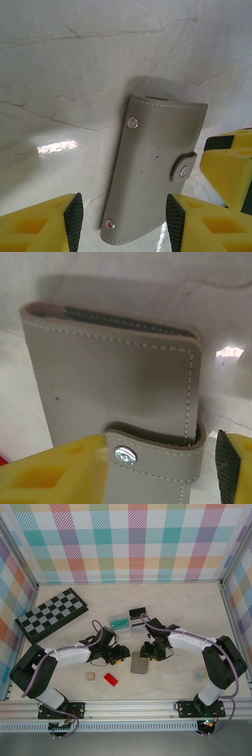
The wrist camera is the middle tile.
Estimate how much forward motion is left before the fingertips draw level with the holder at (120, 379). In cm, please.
~1.4 cm.

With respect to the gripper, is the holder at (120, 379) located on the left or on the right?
Left.

